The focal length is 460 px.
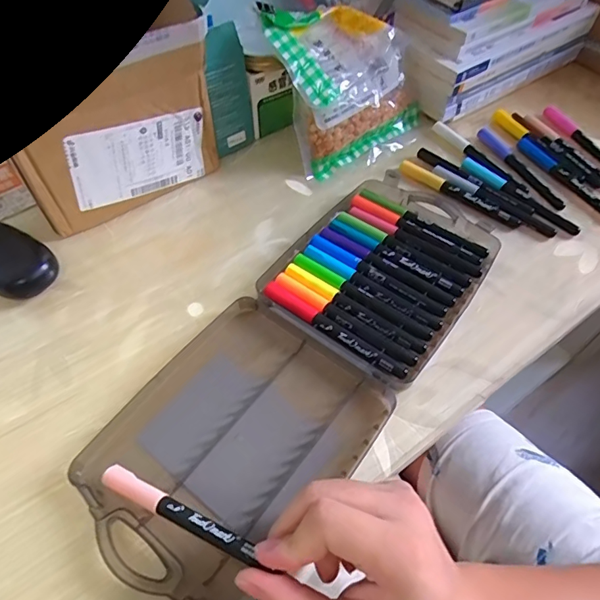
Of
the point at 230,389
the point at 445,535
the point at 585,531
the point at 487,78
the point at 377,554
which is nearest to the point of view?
the point at 377,554

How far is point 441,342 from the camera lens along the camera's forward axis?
364 mm

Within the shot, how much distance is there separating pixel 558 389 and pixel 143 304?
40.17 inches

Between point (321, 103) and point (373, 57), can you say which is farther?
point (373, 57)

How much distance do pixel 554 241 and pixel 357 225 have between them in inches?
7.38

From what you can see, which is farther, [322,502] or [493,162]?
[493,162]

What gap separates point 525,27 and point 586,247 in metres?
0.30

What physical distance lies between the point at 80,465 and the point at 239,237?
0.23 meters

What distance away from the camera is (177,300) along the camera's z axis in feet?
1.28

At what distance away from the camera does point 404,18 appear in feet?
1.76

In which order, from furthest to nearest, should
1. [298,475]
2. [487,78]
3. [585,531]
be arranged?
[487,78], [585,531], [298,475]

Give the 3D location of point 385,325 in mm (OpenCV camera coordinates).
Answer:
(67, 20, 360)

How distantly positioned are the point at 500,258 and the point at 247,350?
240mm

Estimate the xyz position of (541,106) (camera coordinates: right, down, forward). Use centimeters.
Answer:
(30.3, -24.3, 57.4)

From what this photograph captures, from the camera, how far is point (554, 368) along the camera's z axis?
1060 millimetres

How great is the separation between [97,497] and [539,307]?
368 millimetres

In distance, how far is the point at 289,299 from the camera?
14.76 inches

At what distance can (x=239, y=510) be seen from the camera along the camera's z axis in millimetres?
291

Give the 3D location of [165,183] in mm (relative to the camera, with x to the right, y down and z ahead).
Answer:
(-135, -117, 459)

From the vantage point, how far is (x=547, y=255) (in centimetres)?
42.1

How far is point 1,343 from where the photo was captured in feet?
1.20

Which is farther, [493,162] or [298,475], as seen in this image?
[493,162]

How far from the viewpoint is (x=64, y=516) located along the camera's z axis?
0.961 ft
